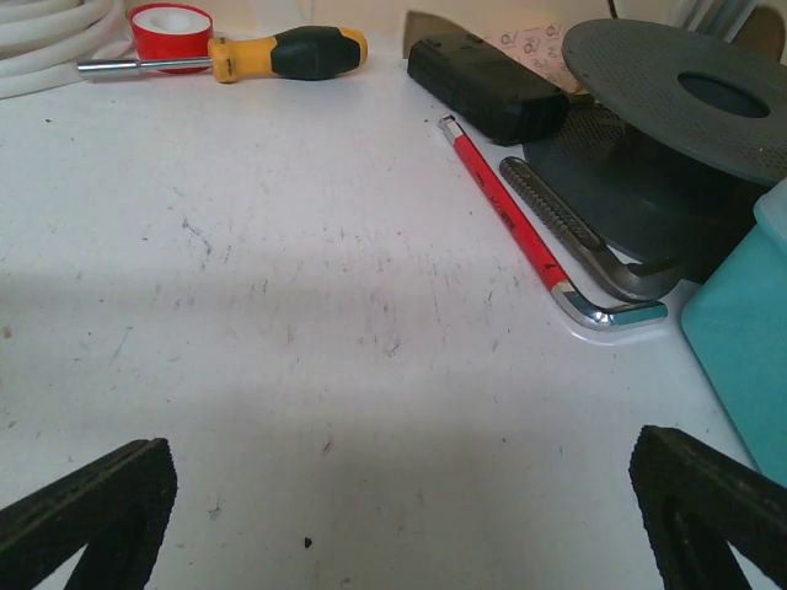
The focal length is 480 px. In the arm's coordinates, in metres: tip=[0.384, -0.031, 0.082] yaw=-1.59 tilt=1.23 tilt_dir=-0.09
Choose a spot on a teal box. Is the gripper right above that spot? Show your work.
Teal box: pixel (733, 320)
Going straight down, the gripper lands at: (351, 550)
Offset right in the image ≈ 0.151 m
Offset up in the image ≈ 0.089 m
Image right, in the arm's axes = (cos(yaw), sin(yaw)) = (cos(-1.59), sin(-1.59)) = (-0.019, -1.000)
Image up, in the arm's axes = (-sin(yaw), cos(yaw)) = (1.000, -0.019)
Move = offset right × image right + offset up × image up = 0.151 × (-0.019, -1.000) + 0.089 × (1.000, -0.019) = (0.086, -0.153) m
Target = tip + move = (0.384, -0.031) + (0.086, -0.153) = (0.470, -0.184) m
Length of the move = √(0.086² + (-0.153)²) = 0.176 m
Lined up (within 0.02 m)? 0.176 ≥ 0.02, so no
